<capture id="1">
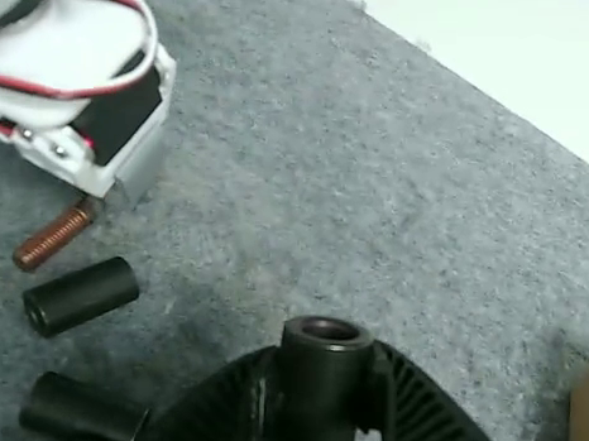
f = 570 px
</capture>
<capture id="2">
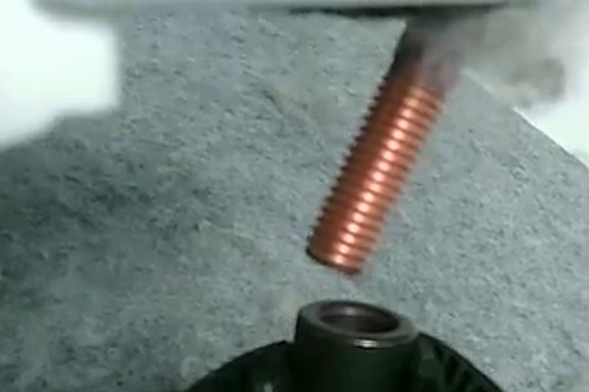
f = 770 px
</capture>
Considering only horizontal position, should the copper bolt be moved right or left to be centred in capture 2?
left
